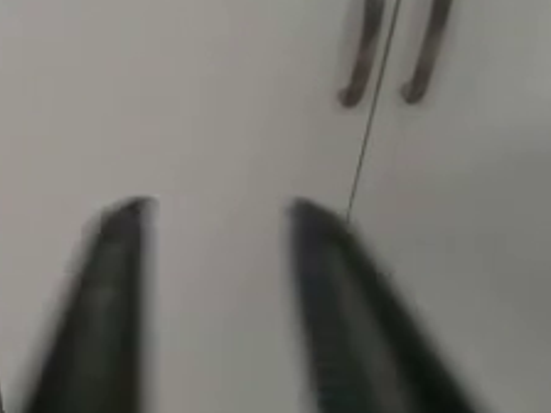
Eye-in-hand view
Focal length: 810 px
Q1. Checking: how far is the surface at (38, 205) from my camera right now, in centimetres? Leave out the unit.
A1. 43.6

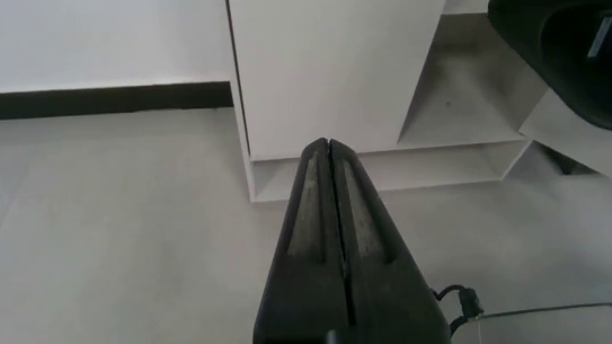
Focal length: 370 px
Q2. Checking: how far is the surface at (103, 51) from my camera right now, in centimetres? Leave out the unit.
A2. 64.9

